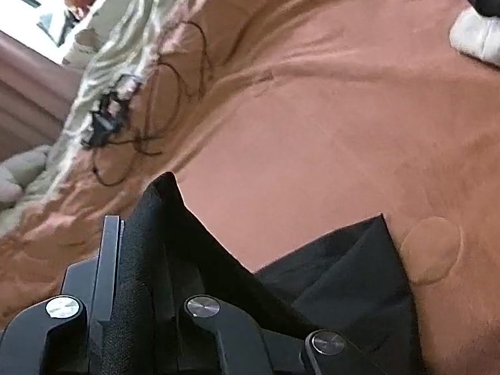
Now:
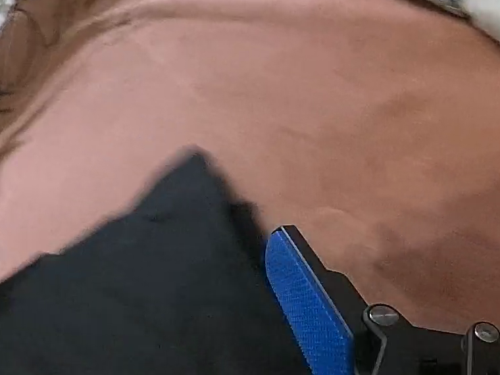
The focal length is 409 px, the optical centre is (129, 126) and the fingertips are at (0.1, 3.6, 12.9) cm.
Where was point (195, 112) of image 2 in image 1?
[337, 155]
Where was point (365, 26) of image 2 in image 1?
[457, 86]
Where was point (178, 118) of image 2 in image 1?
[324, 160]
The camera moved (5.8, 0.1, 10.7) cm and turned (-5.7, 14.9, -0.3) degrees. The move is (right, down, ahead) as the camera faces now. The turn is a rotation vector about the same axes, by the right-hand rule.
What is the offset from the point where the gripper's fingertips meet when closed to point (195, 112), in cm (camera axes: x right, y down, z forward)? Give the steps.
In image 1: (337, 155)
Lens distortion: too large to triangulate
Depth ≈ 33.6 cm
Right of the camera = (x - centre x) * depth / focal length = (195 - 129) * 33.6 / 409 = 5.4 cm
Down from the camera = (y - centre y) * depth / focal length = (112 - 126) * 33.6 / 409 = -1.2 cm
From the fingertips = (right, down, depth) - fingertips = (5.4, -1.2, 33.6) - (0.1, 3.6, 12.9) = (5.3, -4.8, 20.7) cm
If I closed now, would that point be between the fingertips? no
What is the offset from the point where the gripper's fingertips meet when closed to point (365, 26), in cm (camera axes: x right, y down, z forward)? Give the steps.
In image 1: (457, 86)
Lens distortion: too large to triangulate
Depth ≈ 23.5 cm
Right of the camera ≈ 15.8 cm
Down from the camera ≈ -6.7 cm
From the fingertips = (right, down, depth) - fingertips = (15.8, -6.7, 23.5) - (0.1, 3.6, 12.9) = (15.7, -10.3, 10.6) cm
If I closed now, would that point be between the fingertips? no
